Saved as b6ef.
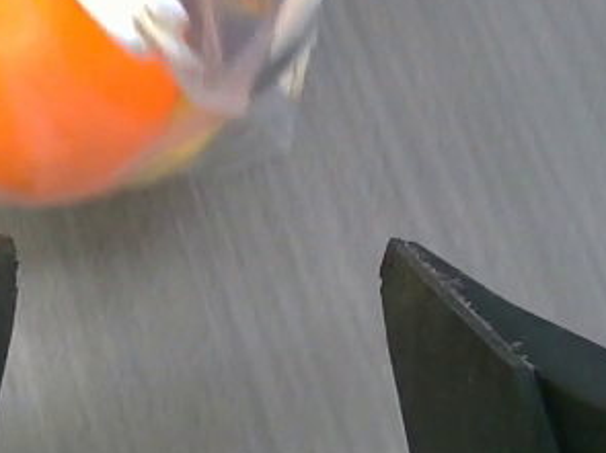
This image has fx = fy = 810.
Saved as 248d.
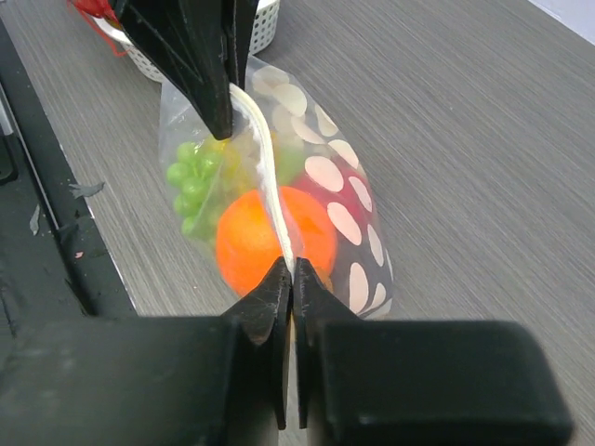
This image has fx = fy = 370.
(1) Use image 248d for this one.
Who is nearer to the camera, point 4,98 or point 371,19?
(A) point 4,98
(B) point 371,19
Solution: A
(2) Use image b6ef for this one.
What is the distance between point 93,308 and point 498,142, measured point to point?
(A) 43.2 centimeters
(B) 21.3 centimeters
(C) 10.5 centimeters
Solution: B
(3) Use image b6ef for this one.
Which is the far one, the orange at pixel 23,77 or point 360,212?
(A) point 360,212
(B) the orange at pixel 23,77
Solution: A
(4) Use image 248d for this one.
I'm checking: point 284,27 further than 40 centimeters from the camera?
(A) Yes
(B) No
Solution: A
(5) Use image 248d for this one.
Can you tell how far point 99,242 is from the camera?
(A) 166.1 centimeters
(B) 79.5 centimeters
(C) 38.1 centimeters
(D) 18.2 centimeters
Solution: C
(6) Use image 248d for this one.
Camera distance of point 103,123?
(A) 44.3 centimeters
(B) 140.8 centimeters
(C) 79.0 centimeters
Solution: A
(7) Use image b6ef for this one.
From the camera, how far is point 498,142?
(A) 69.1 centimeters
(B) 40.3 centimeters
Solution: B
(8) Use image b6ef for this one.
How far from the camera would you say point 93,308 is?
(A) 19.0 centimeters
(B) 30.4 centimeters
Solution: B
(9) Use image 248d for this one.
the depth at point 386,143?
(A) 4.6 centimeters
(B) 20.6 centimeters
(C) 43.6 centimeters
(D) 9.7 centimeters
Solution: C
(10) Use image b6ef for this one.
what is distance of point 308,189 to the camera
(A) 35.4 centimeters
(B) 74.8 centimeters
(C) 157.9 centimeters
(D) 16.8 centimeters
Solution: A
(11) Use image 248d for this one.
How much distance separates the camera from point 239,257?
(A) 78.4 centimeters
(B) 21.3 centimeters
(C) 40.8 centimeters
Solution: B
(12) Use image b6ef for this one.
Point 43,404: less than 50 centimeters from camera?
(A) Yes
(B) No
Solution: A
